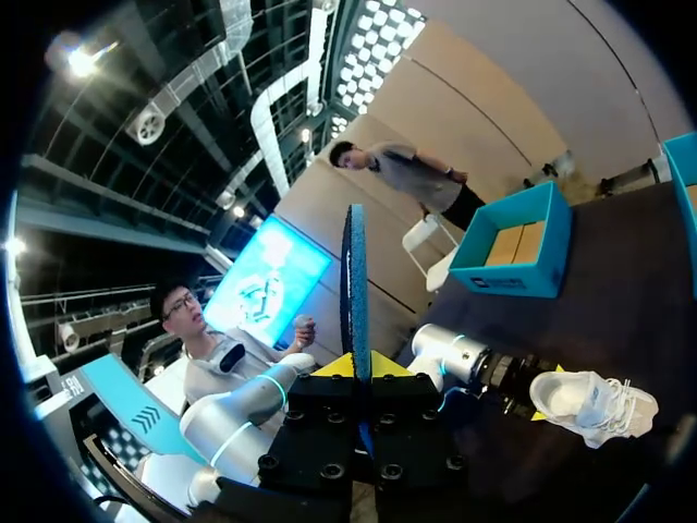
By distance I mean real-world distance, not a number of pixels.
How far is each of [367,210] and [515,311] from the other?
1711 millimetres

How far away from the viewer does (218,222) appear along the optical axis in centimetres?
502.2

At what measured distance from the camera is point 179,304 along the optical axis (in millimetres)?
573

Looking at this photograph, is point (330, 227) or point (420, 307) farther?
point (420, 307)

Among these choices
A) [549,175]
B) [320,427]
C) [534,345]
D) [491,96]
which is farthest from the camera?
[549,175]

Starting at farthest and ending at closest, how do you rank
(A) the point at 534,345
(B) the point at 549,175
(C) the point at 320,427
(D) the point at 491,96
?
(B) the point at 549,175 > (D) the point at 491,96 > (A) the point at 534,345 > (C) the point at 320,427

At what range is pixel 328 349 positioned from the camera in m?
2.079

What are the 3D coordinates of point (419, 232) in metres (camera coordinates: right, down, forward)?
(0.475, -0.301, 1.913)

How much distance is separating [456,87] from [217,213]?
5.872 m

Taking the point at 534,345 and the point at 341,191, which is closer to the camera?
the point at 534,345

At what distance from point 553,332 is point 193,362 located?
40.89 inches

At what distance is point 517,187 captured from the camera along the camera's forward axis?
2.007m

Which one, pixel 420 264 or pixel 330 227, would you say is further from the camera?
pixel 420 264

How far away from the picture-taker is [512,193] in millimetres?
2095

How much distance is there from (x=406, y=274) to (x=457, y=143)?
1443 mm

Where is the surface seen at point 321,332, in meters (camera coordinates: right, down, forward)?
(-0.391, 0.599, 2.032)

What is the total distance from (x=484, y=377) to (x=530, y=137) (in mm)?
2256

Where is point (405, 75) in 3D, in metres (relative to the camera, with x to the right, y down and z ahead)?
(0.387, -1.798, 1.567)

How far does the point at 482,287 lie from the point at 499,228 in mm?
304

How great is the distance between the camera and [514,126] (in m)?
1.496

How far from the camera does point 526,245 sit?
621mm

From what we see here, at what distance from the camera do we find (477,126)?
1.700 m

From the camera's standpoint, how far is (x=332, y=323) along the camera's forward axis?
2.050m
